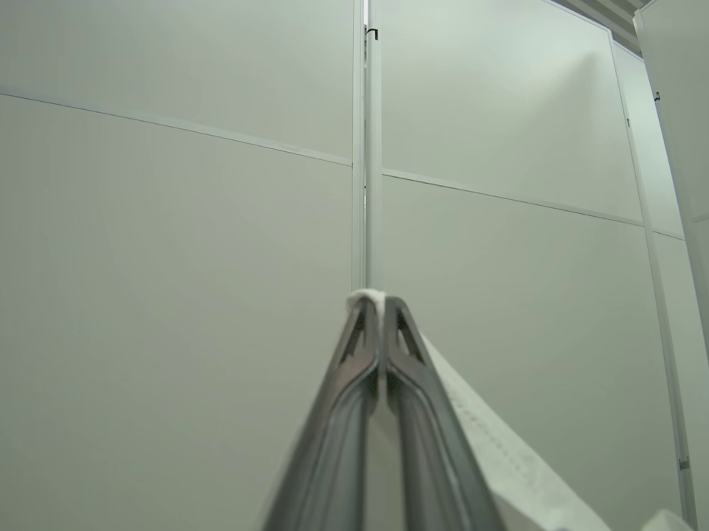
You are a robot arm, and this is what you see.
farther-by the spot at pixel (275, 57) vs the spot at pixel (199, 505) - 190 millimetres
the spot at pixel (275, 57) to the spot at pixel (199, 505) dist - 838 millimetres
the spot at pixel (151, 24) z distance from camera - 698 millimetres
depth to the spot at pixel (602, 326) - 903 millimetres
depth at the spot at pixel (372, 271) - 748 millimetres
